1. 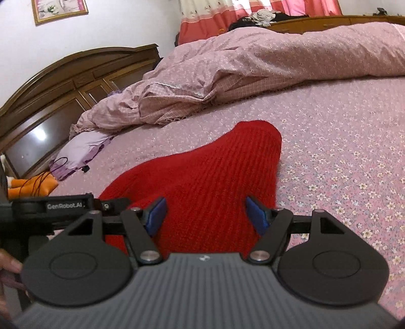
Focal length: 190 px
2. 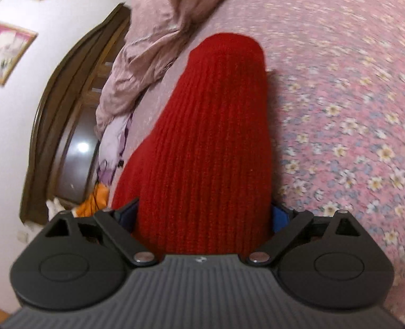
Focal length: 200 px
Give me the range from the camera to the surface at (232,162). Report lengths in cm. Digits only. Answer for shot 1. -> 17
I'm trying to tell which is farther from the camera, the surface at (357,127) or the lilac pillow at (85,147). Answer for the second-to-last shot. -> lilac pillow at (85,147)
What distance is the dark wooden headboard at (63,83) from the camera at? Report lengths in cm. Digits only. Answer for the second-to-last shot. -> 102
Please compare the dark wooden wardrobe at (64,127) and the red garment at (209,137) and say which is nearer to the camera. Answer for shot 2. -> red garment
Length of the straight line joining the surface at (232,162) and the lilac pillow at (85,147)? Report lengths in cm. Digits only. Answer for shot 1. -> 84
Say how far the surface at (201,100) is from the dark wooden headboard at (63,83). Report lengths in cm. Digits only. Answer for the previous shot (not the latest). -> 118
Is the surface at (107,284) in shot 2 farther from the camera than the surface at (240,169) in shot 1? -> Nope.
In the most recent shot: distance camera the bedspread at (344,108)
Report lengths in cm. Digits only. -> 11
